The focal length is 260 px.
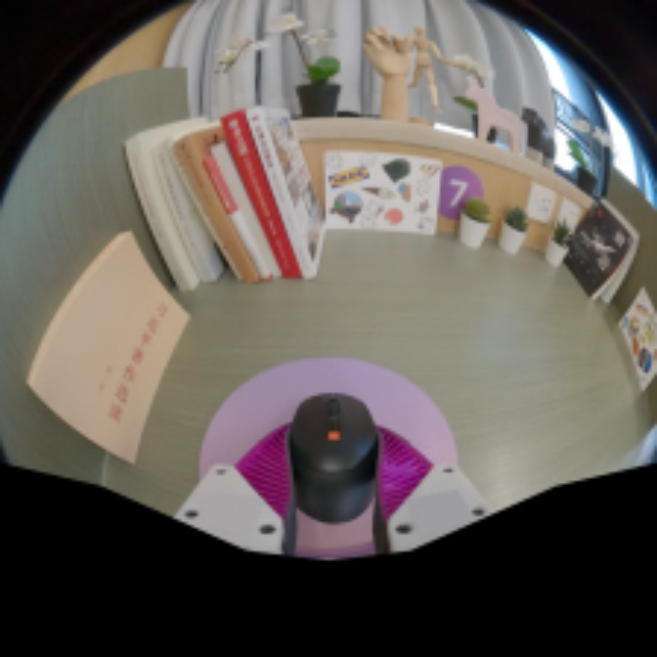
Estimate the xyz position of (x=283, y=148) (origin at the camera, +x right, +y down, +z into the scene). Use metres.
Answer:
(-0.060, -0.233, 0.269)

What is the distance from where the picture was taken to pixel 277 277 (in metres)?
0.369

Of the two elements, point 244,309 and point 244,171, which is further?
point 244,309

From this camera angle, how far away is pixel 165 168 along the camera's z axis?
0.738ft

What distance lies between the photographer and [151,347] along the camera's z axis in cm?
24.8

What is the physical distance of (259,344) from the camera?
28.8 centimetres

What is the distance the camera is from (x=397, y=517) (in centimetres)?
6.6

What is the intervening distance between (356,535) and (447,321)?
262mm

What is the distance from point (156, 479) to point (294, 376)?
7.44 inches

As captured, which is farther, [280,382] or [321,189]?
[321,189]

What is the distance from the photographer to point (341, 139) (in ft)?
1.152

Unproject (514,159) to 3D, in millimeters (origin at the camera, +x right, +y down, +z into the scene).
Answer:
(368, -332, 311)

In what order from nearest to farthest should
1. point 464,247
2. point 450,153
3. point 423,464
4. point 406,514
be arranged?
point 406,514 < point 423,464 < point 450,153 < point 464,247

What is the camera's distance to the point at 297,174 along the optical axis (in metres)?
0.324

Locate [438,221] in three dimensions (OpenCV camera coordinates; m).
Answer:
(0.218, -0.212, 0.448)

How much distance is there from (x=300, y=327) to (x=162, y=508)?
0.863 ft

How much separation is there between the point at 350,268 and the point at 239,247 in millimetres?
165

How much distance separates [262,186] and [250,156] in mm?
41

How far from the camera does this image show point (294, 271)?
354mm

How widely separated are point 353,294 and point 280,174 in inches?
7.09

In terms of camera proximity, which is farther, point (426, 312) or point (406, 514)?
point (426, 312)

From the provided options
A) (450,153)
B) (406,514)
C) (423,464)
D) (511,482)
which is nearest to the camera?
(406,514)

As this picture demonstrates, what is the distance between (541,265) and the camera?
1.312 feet
